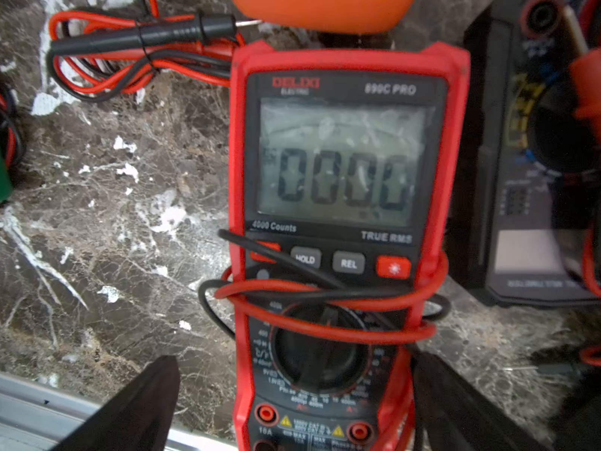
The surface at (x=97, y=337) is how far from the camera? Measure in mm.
179 mm
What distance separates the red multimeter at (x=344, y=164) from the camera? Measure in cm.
8.1 cm
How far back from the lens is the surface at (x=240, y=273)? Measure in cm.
9.3 cm
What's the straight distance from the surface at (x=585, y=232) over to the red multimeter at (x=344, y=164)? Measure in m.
0.103 m
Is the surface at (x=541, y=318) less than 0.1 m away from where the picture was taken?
no
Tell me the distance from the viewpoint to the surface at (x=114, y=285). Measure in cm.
16.8 cm
